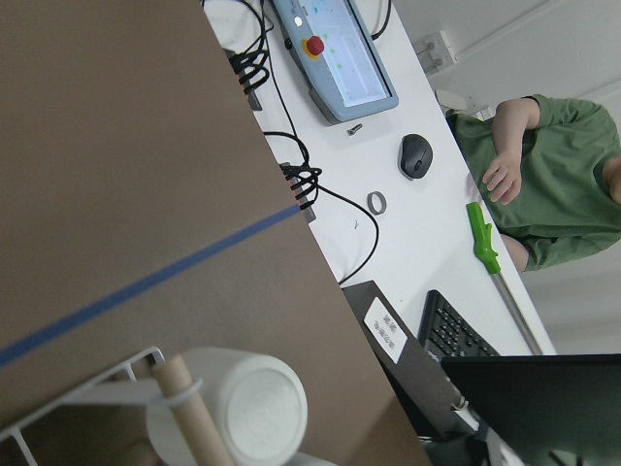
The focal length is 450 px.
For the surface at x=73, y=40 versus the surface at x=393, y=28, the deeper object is the surface at x=393, y=28.
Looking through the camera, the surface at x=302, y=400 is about 9.7 in away.
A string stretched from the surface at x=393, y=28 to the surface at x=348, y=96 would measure 14.1 in.
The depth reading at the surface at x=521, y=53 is 80.4 in.
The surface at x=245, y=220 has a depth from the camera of 18.1 in.
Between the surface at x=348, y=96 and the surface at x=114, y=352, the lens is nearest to the surface at x=114, y=352.
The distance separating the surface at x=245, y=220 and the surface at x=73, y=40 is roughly 8.7 in.
